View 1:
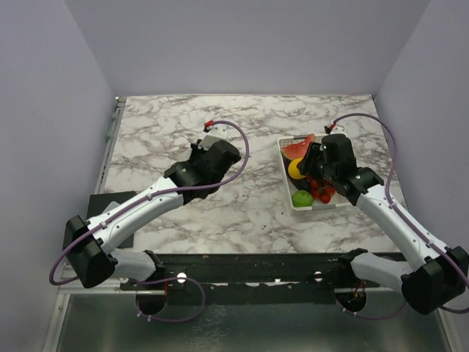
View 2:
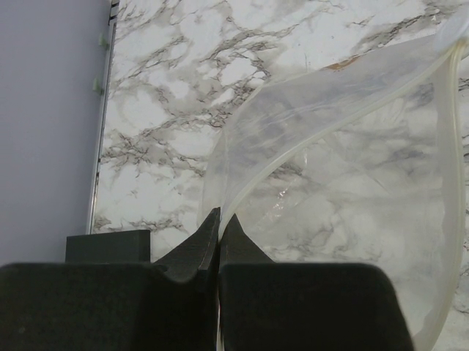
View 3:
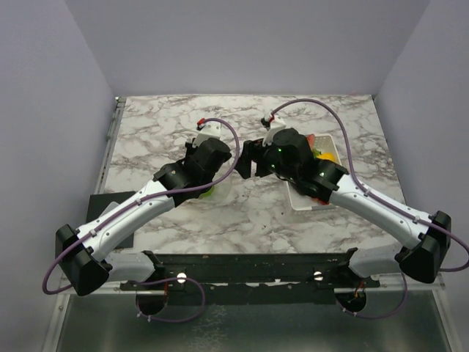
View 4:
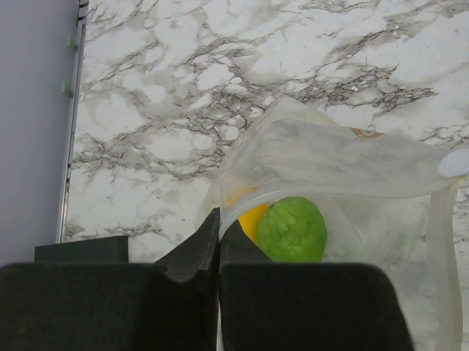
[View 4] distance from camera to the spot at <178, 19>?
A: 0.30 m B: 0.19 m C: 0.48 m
C
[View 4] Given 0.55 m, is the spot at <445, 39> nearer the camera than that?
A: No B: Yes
B
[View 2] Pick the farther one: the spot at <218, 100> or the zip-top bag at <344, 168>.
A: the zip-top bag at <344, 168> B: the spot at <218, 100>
B
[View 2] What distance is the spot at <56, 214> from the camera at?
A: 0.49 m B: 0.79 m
A
